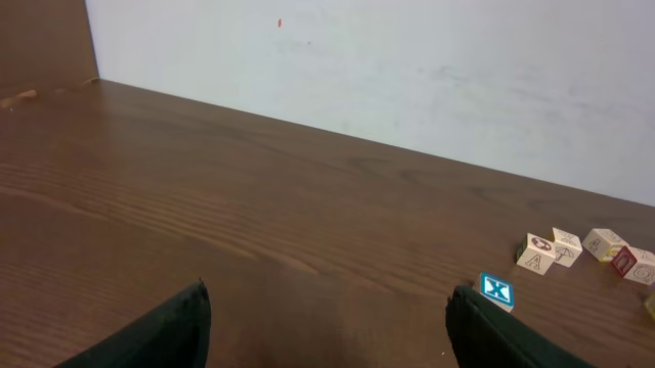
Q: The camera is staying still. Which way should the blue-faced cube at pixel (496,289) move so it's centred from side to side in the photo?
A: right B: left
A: B
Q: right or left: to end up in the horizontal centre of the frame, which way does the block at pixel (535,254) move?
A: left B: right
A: A
